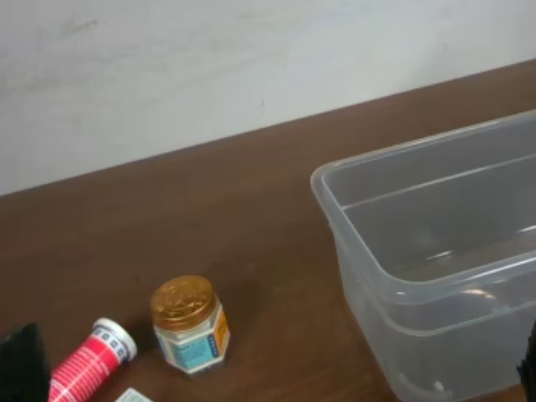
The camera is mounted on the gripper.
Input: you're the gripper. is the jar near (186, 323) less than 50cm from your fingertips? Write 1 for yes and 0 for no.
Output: 1
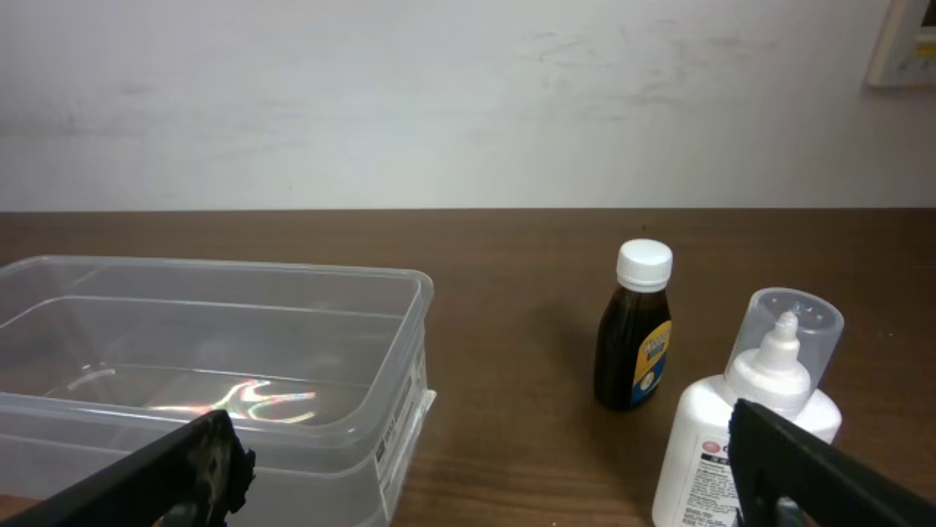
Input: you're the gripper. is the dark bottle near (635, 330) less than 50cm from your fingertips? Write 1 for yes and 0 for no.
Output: 1
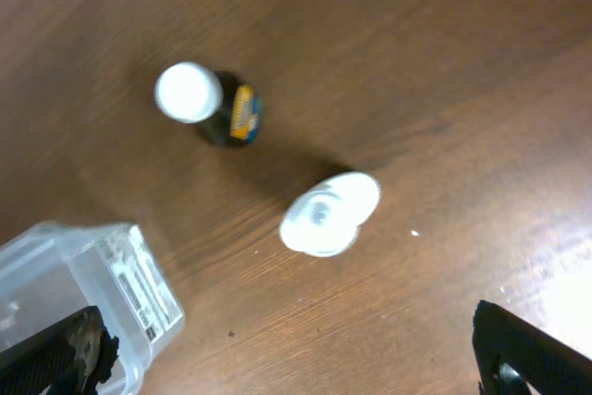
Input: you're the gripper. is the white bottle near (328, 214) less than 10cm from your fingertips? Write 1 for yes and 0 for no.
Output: 1
